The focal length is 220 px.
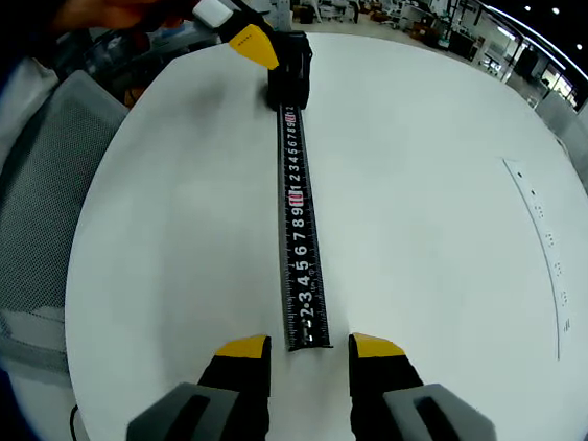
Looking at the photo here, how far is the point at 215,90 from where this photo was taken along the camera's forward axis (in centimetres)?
26.3

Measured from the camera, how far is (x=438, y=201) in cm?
16.9

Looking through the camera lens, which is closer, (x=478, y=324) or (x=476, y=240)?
(x=478, y=324)

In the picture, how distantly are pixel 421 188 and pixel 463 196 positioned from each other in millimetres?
51

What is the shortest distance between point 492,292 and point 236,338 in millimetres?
212

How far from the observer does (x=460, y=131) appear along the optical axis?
22.0 cm

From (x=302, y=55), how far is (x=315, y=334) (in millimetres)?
236

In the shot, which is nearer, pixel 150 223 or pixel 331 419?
pixel 331 419

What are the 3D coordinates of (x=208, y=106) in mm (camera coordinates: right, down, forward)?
(-113, -148, 244)

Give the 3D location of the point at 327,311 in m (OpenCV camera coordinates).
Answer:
(0.021, 0.059, 0.134)

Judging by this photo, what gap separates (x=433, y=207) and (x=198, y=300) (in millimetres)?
204

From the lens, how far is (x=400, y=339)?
0.12m

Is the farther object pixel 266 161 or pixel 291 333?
pixel 266 161

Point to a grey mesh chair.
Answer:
[38, 214]

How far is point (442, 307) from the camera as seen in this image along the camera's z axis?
0.419 ft

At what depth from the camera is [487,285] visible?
0.428 ft

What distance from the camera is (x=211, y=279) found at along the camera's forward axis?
5.76 inches

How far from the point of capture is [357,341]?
0.09m
